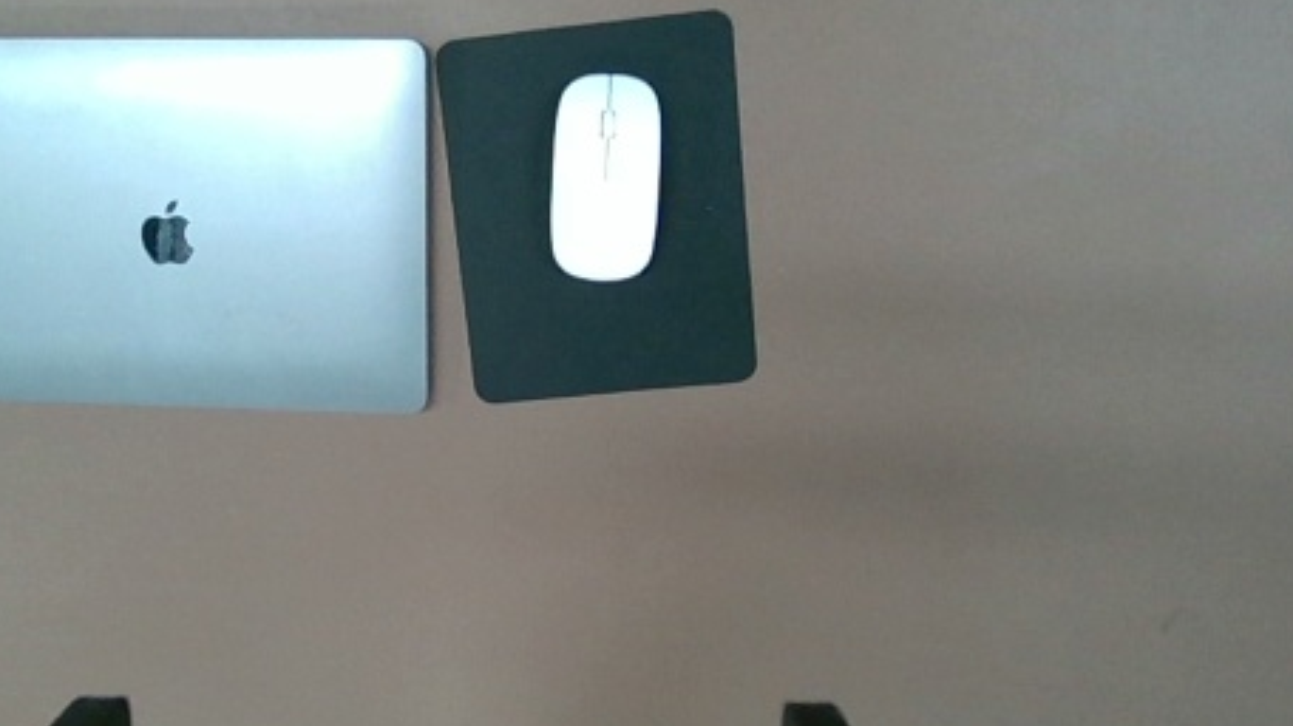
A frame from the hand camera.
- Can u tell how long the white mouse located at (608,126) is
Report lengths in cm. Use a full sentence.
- The actual length of the white mouse located at (608,126) is close to 11.4 cm.
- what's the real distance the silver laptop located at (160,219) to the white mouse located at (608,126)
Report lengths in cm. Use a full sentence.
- Between the silver laptop located at (160,219) and the white mouse located at (608,126), the distance is 26.1 cm.
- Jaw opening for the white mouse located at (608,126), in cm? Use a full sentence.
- The width across the white mouse located at (608,126) works out to 5.8 cm.
